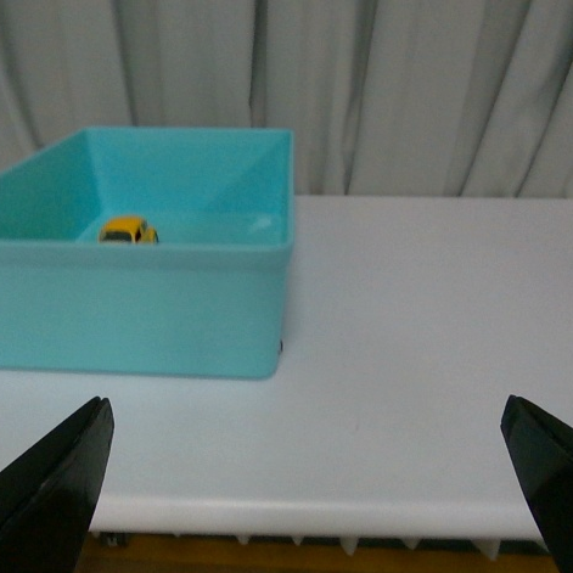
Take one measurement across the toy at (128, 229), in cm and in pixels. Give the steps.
Actual size: about 5.6 cm
Endpoints: (101, 229), (155, 229)
Size in pixels = 155 - 101 = 54 px
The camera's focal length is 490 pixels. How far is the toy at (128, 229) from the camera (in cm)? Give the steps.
Depth = focal length * actual size / size in pixels = 490 * 5.6 / 54 = 50.8 cm
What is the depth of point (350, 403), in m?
0.34
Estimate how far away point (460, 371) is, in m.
0.37
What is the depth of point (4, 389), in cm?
34.9
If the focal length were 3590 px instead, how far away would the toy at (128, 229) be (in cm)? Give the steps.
Depth = focal length * actual size / size in pixels = 3590 * 5.6 / 54 = 372.3 cm
